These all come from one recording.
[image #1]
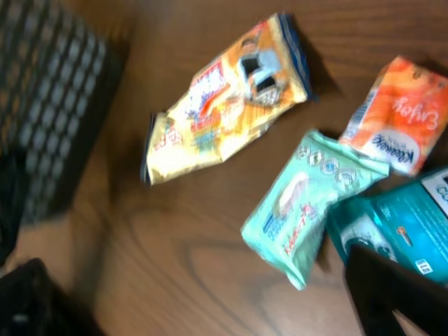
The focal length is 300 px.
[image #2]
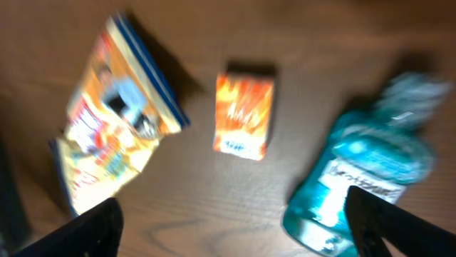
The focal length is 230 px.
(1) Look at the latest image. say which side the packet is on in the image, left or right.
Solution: Left
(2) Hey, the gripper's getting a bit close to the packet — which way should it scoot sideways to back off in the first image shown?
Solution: Left
